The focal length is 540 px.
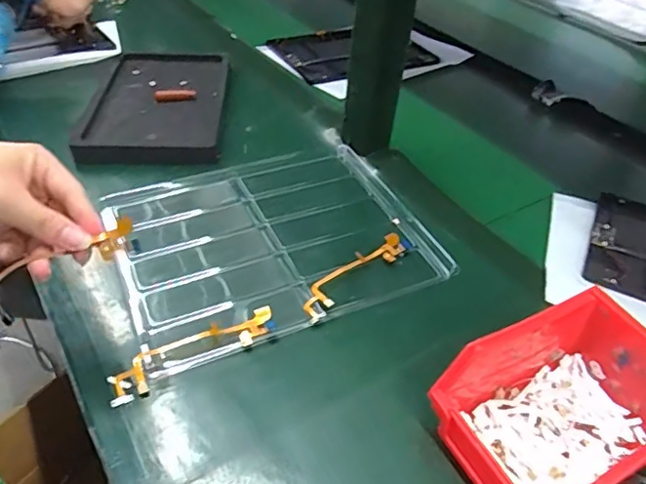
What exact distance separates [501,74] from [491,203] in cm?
40.8

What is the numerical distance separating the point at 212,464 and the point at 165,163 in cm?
34.8

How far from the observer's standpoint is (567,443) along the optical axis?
0.367 metres

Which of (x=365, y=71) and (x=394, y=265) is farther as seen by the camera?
(x=365, y=71)

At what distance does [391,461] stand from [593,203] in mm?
400

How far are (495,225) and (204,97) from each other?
1.271 ft

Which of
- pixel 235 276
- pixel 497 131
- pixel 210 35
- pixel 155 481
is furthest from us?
pixel 210 35

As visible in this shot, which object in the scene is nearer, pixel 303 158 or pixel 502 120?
pixel 303 158

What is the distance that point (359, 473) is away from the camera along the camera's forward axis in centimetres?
35.0

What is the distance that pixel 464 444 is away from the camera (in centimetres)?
33.8

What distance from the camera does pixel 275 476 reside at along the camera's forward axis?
1.133ft

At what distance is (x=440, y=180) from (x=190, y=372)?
349mm

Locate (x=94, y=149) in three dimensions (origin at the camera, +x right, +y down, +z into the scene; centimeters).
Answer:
(-24.7, -10.0, 58.7)

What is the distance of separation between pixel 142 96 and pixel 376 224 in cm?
36.5

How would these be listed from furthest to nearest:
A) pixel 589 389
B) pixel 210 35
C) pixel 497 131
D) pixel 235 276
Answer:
pixel 210 35 > pixel 497 131 > pixel 235 276 > pixel 589 389

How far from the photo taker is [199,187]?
56.1 cm

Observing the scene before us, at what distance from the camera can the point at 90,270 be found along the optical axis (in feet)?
1.518

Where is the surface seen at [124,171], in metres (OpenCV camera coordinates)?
(-0.213, -0.076, 0.582)

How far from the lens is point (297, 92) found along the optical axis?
2.473 feet

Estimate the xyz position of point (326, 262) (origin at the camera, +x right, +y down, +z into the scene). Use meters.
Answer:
(0.003, 0.018, 0.489)

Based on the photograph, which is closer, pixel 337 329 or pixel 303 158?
pixel 337 329

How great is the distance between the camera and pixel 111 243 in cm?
36.0

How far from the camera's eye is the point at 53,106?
0.779 m
